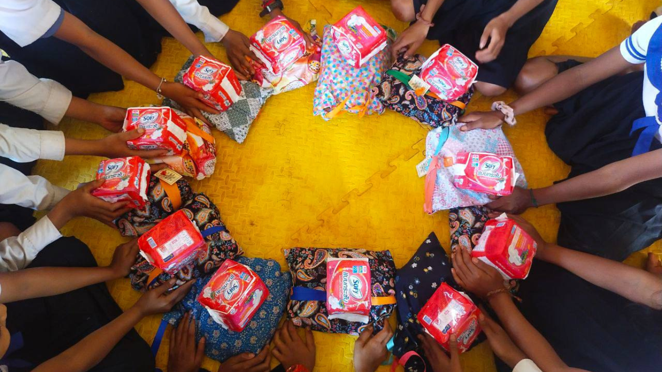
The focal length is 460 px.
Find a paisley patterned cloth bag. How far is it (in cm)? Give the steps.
Location: (257, 326)
Edge pixels: (196, 336), (291, 286)
Size in the image = √((291 - 196)² + (336 - 286)²) = 107 px
True size ≈ 23.9 cm
Depth = focal length × true size / size in the image = 460 × 23.9 / 107 = 102.7 cm
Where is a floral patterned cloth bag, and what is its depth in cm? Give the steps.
Location: (316, 287)
Edge pixels: (292, 287), (394, 290)
Size in the image = √((394 - 292)² + (290 - 287)²) = 102 px
True size ≈ 23.1 cm
Depth = focal length × true size / size in the image = 460 × 23.1 / 102 = 104.2 cm
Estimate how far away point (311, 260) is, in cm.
106.0
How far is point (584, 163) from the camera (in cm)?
115.6
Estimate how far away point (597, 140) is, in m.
1.139
